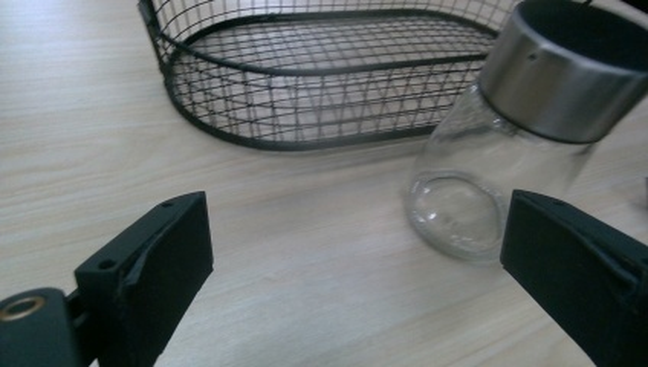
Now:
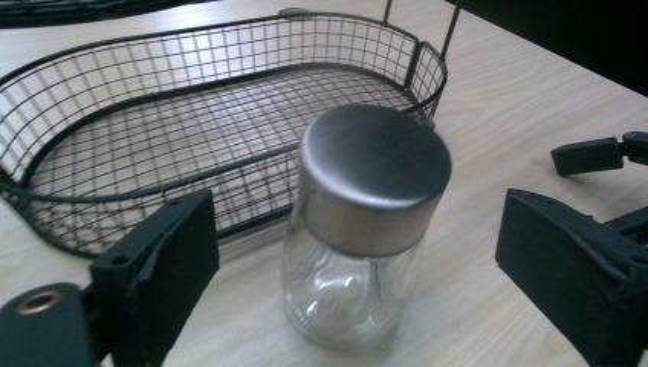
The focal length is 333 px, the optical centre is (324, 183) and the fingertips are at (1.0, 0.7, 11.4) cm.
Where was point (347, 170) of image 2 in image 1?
[571, 40]
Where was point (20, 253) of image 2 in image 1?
[167, 125]
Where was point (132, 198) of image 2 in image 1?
[294, 75]
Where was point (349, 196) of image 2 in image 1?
[578, 59]
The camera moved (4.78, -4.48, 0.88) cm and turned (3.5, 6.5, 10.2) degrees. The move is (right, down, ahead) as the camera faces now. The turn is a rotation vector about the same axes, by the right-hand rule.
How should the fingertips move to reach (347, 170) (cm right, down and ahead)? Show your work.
Match in image 1: (571, 40)
Lens distortion: small
Corrected for the turn = (571, 40) rotated by (-3.5, -6.5, -10.2) degrees = (488, 38)
Disparity in x = 488 - 347 = 141 px
Pixels from centre = 488 - 324 = 164 px
Depth = (focal length × move right - pixels from centre × move ahead) / disparity = (333 × 4.78 - 164 × 0.88) / 141 = (1591.74 - 144.32) / 141 = 1447.42 / 141 = 10.3 cm
Right of the camera = (x - centre x) × depth / focal length = (347 - 324) × 10.3 / 333 = 0.7 cm
Down from the camera = (y - centre y) × depth / focal length = (170 - 183) × 10.3 / 333 = -0.4 cm
Offset = (right, down, depth) - fingertips = (0.7, -0.4, 10.3) - (1.0, 0.7, 11.4) = (-0.3, -1.1, -1.1) cm
If I closed now, would that point be between the fingertips? maybe
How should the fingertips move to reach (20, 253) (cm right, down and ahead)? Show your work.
Match in image 1: (167, 125)
Lens distortion: small
Corrected for the turn = (167, 125) rotated by (-3.5, -6.5, -10.2) degrees = (113, 176)
Disparity in x = 113 - 20 = 93 px
Pixels from centre = 113 - 324 = -211 px
Depth = (focal length × move right - pixels from centre × move ahead) / disparity = (333 × 4.78 - (-211) × 0.88) / 93 = (1591.74 - (-185.68)) / 93 = 1777.42 / 93 = 19.1 cm
Right of the camera ≈ -17.6 cm
Down from the camera ≈ 4.0 cm
Offset = (right, down, depth) - fingertips = (-17.6, 4.0, 19.1) - (1.0, 0.7, 11.4) = (-18.6, 3.3, 7.7) cm
If I closed now, would that point be between the fingertips? no
